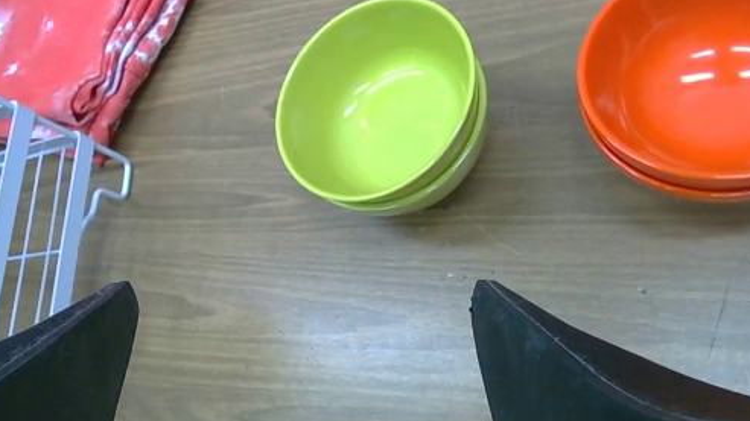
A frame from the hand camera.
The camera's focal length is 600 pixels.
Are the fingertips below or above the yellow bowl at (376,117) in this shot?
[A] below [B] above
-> A
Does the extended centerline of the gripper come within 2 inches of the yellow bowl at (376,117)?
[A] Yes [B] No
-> B
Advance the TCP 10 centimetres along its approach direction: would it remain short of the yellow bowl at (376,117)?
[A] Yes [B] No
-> A
